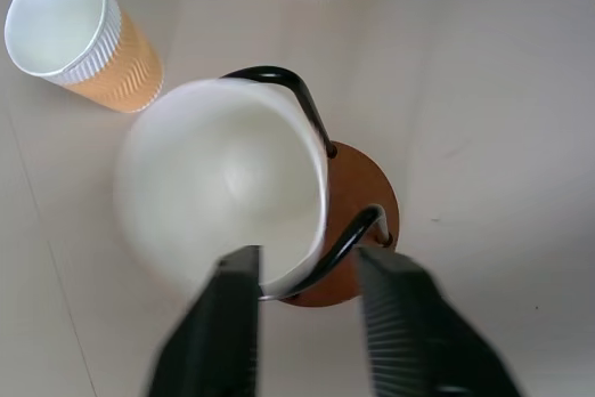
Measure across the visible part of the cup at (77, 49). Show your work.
Real size ≈ 6.3 cm
Edge pixels: (42, 77), (125, 12)
Size in pixels = √((125 - 42)² + (77 - 12)²) = 105 px
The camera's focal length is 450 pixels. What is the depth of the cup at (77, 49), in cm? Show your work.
Distance from the camera = focal length · real size / size in pixels = 450 · 6.3 / 105 = 27.0 cm
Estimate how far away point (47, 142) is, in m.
0.35
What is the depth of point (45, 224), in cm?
34.4
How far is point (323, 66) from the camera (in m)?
0.29
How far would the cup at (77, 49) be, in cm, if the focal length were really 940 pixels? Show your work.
Distance from the camera = focal length · real size / size in pixels = 940 · 6.3 / 105 = 56.4 cm
